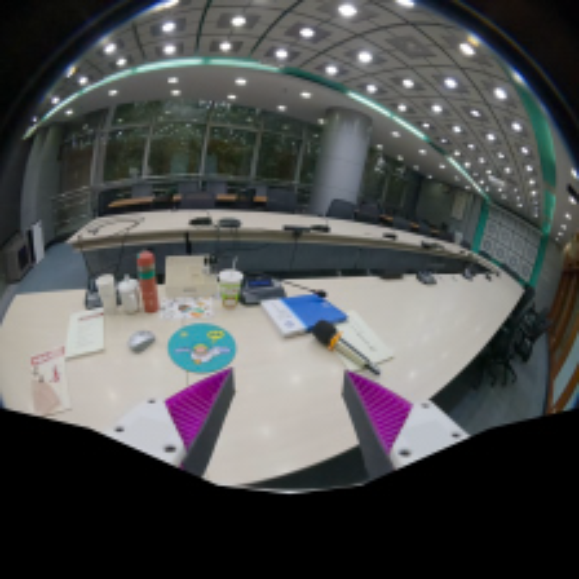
- Please determine how far apart the red-capped bottle at (148, 280) and the beige table at (285, 376) are. Roughly is fine.
- 56 cm
- Please determine how far apart the paper cup at (228, 288) and the round teal mat at (202, 345) are. Roughly is fine.
- 23 cm
- Please determine how far apart the point at (138, 347) and the blue book at (311, 311) are. Roughly is fine.
- 65 cm
- Please determine how far apart the point at (252, 138) and the point at (241, 182) are. Roughly is fine.
- 120 cm
- Please determine how far apart the point at (319, 99) and the point at (316, 166) are. Roughly is fine.
- 157 cm
